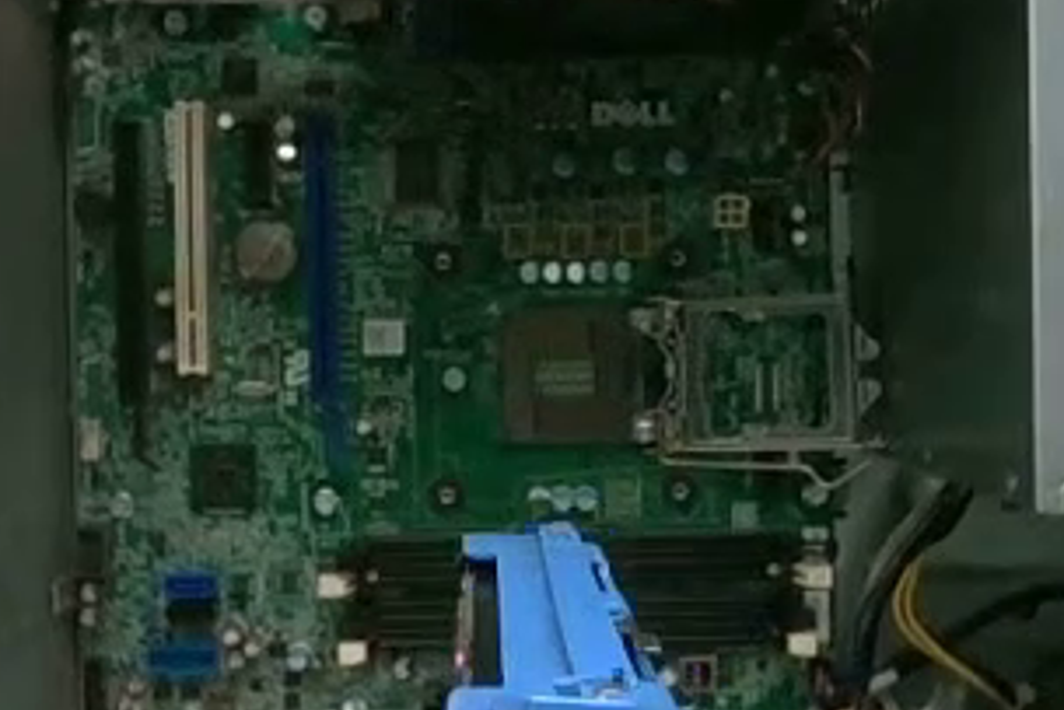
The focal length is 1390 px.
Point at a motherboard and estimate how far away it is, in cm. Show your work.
Position in the image: (411, 295)
Edge pixels: (78, 378), (855, 367)
Apparent size = √((855 − 78)² + (378 − 367)²) = 777 px
Real size ≈ 24.5 cm
Depth = focal length × real size ÷ apparent size = 1390 × 24.5 ÷ 777 = 43.8 cm
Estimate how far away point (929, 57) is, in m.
0.369
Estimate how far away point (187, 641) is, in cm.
44.3
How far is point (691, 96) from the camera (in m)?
0.441
